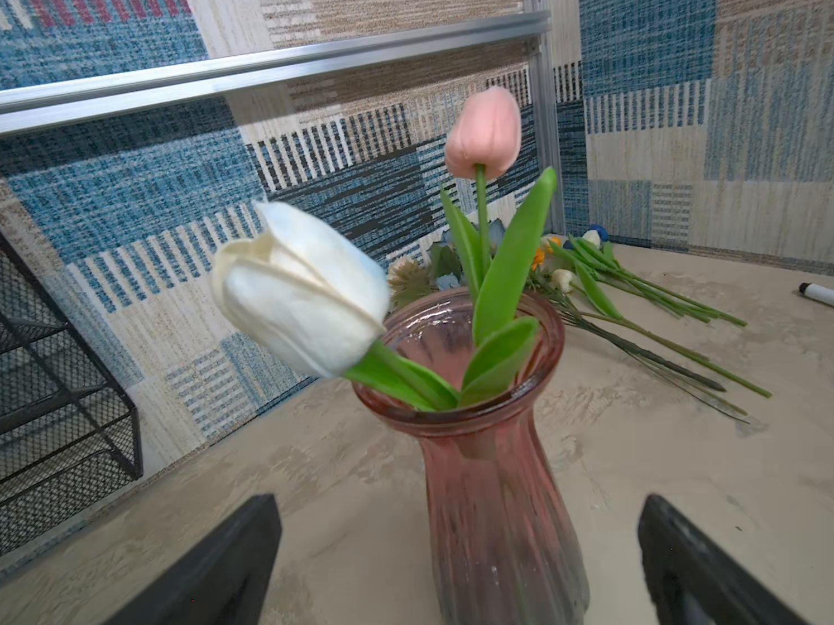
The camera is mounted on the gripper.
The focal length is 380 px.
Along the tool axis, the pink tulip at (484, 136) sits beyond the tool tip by 5.0 in.
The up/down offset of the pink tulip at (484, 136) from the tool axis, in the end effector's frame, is 2.9 in up.
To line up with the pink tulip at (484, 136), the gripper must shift right.
